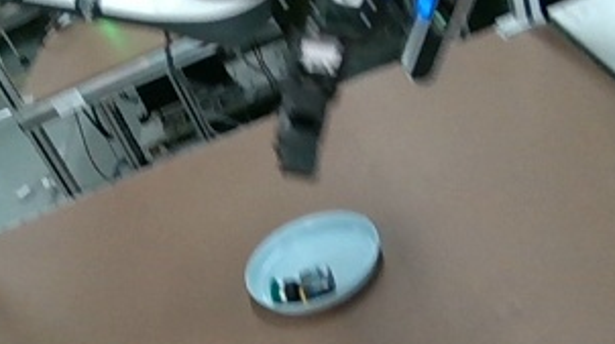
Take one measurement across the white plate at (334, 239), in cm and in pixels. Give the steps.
Real span ≈ 18.2 cm
Opposite edges: (248, 285), (379, 241)
Span in pixels = sqrt((379 - 248)^2 + (285 - 241)^2) = 138 px
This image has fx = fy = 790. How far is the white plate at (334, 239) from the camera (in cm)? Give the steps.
Depth = focal length * real span / span in pixels = 790 * 18.2 / 138 = 104.2 cm
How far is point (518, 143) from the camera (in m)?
1.093
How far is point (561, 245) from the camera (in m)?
0.905
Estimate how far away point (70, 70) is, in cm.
223.9
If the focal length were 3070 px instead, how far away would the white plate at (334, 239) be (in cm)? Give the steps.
Depth = focal length * real span / span in pixels = 3070 * 18.2 / 138 = 404.9 cm
